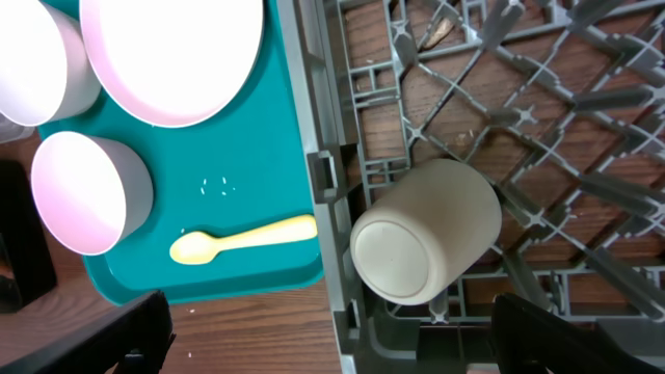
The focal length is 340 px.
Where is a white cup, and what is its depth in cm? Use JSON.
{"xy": [428, 229], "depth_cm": 16.3}
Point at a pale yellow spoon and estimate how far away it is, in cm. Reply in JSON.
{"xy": [197, 247], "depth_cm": 33.1}
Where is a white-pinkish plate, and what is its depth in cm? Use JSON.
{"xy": [171, 48], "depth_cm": 30.9}
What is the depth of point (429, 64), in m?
0.250
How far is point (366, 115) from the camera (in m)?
0.274
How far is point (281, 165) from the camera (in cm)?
30.2
